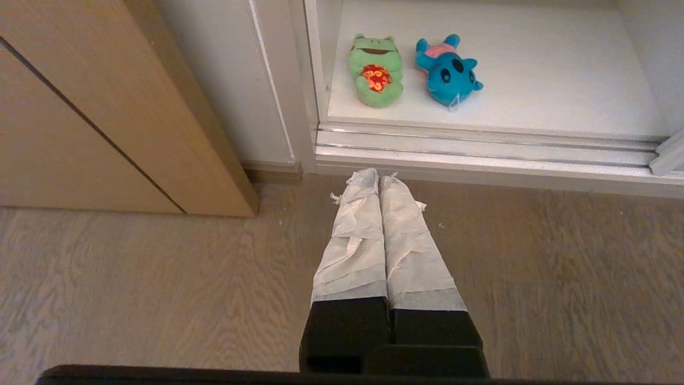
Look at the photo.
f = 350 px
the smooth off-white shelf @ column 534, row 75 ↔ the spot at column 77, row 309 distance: 45.0 in
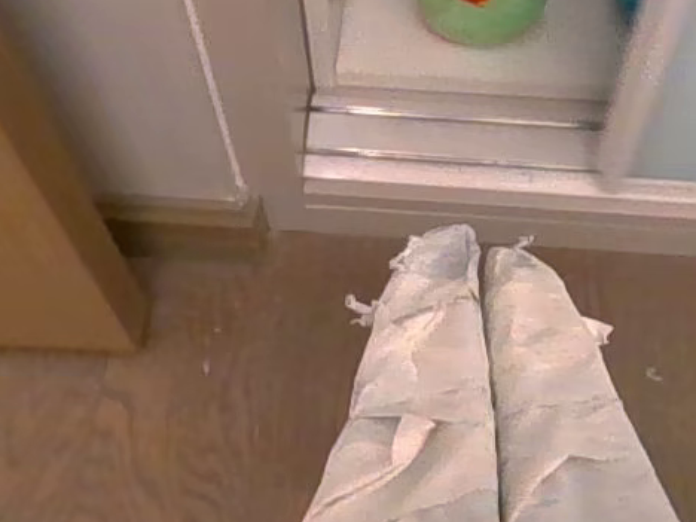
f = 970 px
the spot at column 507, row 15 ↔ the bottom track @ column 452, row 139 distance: 4.2 in
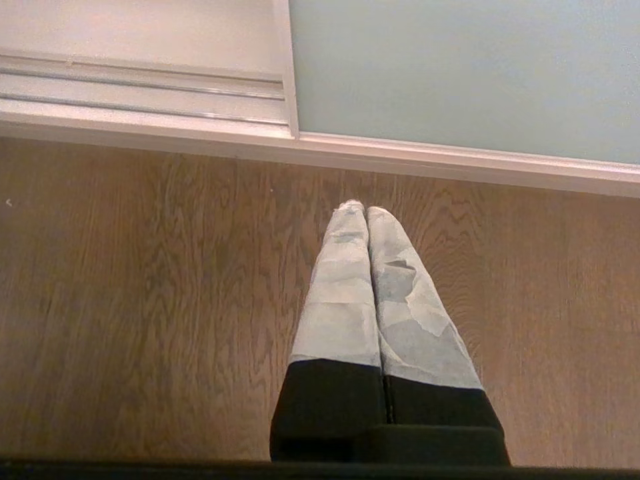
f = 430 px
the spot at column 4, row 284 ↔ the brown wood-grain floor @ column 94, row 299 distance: 5.4 in
